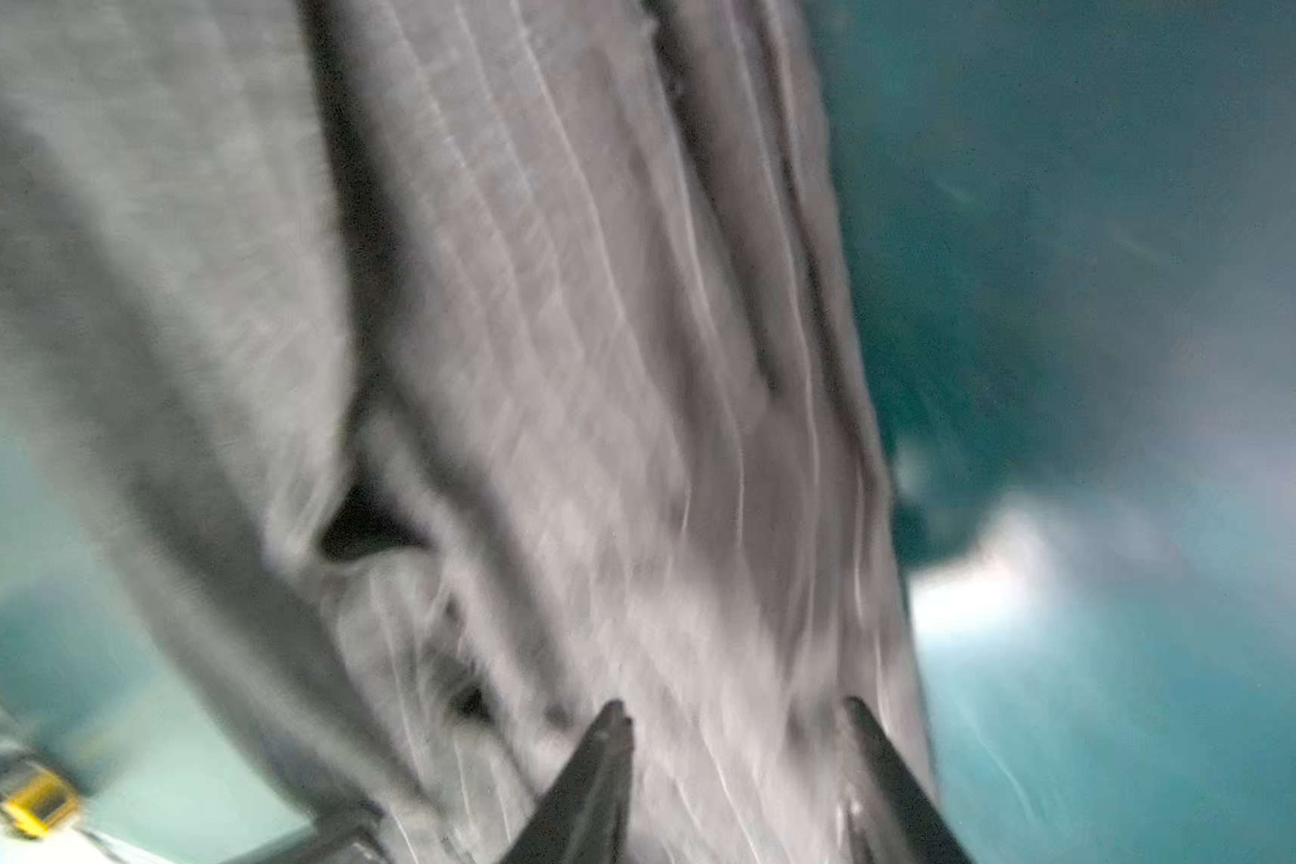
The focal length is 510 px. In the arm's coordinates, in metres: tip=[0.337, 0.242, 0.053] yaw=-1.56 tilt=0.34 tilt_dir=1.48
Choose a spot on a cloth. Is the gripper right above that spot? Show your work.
Cloth: pixel (423, 356)
Going straight down, the gripper lands at: (755, 627)
Gap right in the picture ≈ -0.068 m
Gap up in the picture ≈ 0.057 m
Picture right, in the arm's axes = (cos(yaw), sin(yaw)) = (cos(-1.56), sin(-1.56)) = (0.011, -1.000)
Picture up, in the arm's axes = (-sin(yaw), cos(yaw)) = (1.000, 0.011)
Move = gap right · picture right + gap up · picture up = -0.068 · (0.011, -1.000) + 0.057 · (1.000, 0.011) = (0.056, 0.069) m
Target = tip + move = (0.337, 0.242) + (0.056, 0.069) = (0.393, 0.311) m
Distance to move = √(0.056² + 0.069²) = 0.089 m
Lined up (within 0.02 m)? 0.089 ≥ 0.02, so no
